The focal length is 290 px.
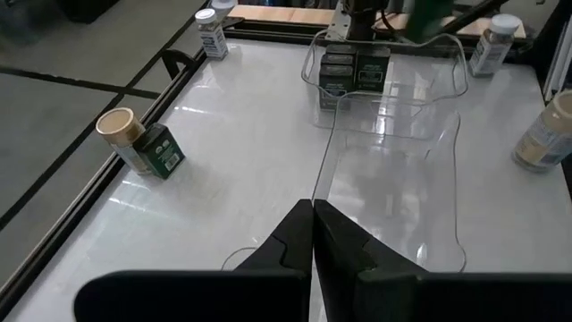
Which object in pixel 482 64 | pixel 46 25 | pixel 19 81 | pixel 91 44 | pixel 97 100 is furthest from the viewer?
pixel 46 25

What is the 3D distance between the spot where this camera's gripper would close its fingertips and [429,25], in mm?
374

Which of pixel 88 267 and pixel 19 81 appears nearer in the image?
pixel 88 267

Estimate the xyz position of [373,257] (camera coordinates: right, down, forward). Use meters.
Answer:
(0.019, 0.020, 0.063)

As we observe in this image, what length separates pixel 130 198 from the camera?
49.9 centimetres

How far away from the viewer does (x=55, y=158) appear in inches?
70.10

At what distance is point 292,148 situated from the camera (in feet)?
1.733

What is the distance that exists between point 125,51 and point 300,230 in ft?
9.576

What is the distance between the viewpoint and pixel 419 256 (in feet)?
1.294

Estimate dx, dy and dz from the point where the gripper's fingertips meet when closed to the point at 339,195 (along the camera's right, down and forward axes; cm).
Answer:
(7.2, 3.1, 35.2)

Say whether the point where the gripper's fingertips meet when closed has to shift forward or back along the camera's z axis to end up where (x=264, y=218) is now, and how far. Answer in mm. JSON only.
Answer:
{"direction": "forward", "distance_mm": 342}

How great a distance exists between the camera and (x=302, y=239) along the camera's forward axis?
0.236 feet

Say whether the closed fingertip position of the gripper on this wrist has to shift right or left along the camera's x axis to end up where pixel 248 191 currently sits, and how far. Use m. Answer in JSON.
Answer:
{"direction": "left", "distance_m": 0.075}

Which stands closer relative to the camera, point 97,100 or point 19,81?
point 97,100

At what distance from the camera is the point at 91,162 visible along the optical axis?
1731mm

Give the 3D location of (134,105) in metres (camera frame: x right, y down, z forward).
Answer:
(-1.072, -0.409, 2.011)

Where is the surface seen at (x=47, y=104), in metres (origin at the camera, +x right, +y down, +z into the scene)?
(-1.783, -0.442, 2.126)

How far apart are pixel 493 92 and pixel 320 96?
34.2cm

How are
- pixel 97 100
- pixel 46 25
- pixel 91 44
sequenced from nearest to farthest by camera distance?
pixel 97 100
pixel 91 44
pixel 46 25

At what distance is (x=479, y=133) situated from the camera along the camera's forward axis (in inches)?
19.92

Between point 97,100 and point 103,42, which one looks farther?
point 103,42

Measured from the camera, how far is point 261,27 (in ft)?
2.560

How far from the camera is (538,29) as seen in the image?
0.578 m

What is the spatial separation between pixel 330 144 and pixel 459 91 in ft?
0.950

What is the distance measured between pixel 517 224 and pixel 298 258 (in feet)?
1.563

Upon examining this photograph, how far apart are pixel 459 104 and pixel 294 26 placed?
44.9 cm

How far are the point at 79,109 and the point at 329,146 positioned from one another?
2215mm
